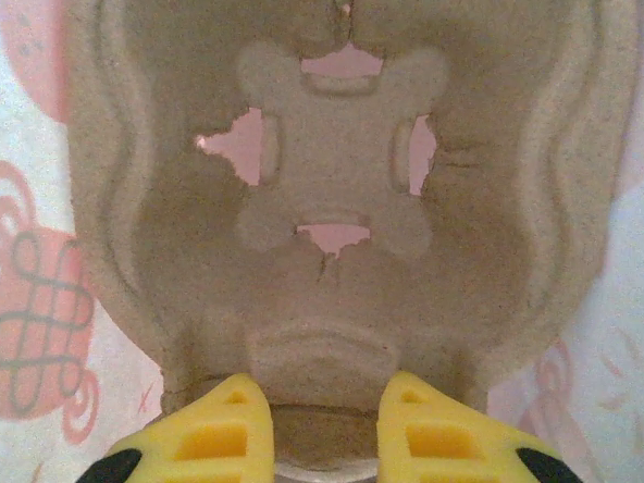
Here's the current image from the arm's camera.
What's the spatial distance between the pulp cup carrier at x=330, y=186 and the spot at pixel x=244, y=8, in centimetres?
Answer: 4.7
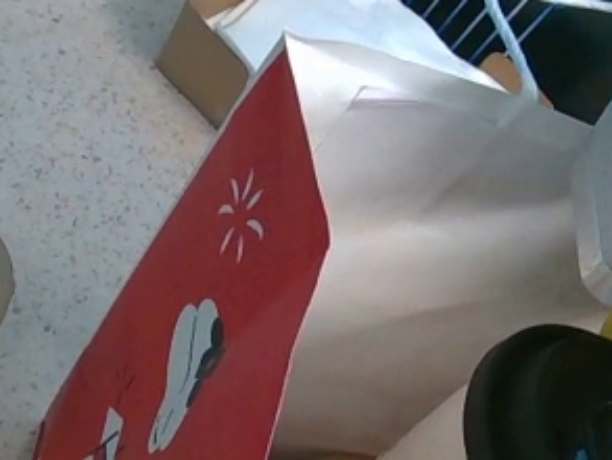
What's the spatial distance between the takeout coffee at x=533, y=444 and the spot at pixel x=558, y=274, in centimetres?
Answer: 6.2
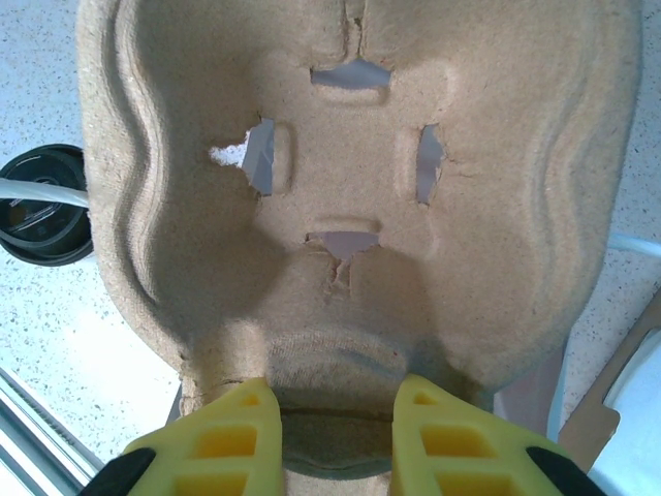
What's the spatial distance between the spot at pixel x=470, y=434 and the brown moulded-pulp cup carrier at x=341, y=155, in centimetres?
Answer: 7.9
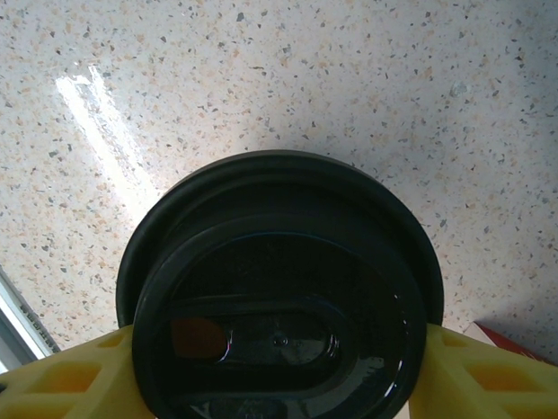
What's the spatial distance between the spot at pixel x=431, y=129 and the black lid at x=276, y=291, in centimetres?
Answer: 14.7
